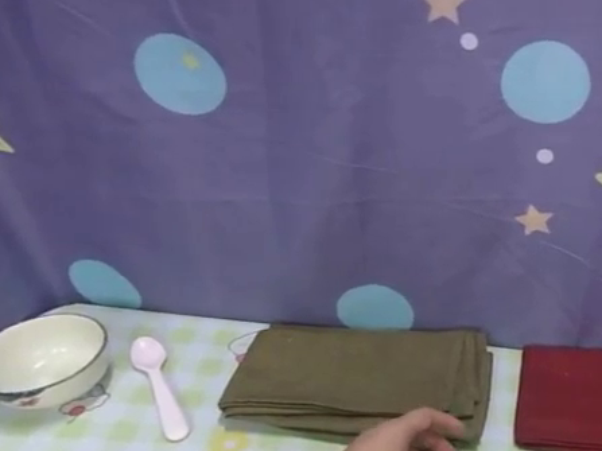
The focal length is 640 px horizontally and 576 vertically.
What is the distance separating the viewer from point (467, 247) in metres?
0.621

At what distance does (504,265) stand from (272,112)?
0.875ft

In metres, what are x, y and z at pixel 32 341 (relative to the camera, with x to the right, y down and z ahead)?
(-0.250, 0.128, 0.704)

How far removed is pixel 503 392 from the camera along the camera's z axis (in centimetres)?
61.2

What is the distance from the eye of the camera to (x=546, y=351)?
0.641 meters

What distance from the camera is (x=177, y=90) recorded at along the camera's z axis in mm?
597

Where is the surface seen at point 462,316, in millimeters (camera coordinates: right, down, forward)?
(167, 107, 664)

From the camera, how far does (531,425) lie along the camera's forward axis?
0.559 meters

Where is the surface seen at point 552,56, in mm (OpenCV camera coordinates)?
(192, -148, 484)

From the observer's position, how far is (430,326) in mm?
683

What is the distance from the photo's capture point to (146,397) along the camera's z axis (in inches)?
26.67

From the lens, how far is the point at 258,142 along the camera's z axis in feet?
2.022

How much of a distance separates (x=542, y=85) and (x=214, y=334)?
1.501 ft

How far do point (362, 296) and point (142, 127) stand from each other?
0.270m

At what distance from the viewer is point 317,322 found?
0.733 m
